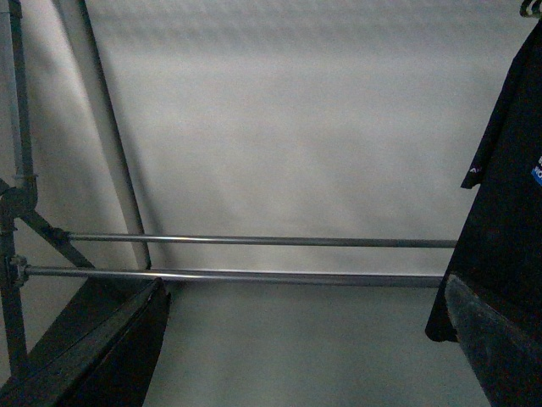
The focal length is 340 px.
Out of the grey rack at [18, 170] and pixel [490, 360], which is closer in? Pixel [490, 360]
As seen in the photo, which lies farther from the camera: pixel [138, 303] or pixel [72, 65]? Pixel [72, 65]
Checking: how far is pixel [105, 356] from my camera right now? 0.069 metres
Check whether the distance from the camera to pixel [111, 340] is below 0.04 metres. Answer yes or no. No
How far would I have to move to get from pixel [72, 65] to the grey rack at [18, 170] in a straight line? 0.359 metres
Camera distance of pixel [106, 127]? 1.188 metres
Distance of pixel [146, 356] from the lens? 0.085 metres
